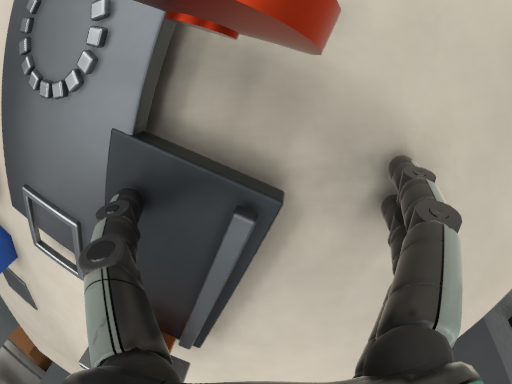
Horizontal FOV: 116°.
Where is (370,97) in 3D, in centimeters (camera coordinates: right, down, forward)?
(5.7, -4.7, 11.2)

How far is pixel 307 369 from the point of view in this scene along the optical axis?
0.780ft

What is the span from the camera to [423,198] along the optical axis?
0.250ft

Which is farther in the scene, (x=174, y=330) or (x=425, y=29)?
(x=174, y=330)

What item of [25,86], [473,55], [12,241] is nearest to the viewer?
[473,55]

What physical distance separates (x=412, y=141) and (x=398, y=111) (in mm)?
19

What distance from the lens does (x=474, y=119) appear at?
0.10 meters

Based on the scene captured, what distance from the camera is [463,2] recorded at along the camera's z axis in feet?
0.25

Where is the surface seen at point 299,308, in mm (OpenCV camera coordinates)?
(35, 93, 186)

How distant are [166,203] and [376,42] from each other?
13.7 centimetres

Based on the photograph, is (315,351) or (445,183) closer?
(445,183)

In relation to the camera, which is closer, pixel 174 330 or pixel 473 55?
pixel 473 55

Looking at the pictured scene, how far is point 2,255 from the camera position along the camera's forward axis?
0.22 m

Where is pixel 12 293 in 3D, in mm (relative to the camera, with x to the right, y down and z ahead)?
(-583, 243, 370)

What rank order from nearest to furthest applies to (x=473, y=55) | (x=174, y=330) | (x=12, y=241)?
(x=473, y=55)
(x=174, y=330)
(x=12, y=241)

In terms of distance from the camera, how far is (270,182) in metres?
0.14

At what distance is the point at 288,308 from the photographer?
0.617ft

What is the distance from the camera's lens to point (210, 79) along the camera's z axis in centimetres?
12.1

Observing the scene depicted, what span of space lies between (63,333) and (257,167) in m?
0.56

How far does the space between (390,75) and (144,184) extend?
0.14m

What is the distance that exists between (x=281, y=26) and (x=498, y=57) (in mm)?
148

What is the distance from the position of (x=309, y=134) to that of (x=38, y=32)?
183mm

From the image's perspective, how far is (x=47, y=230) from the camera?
172mm
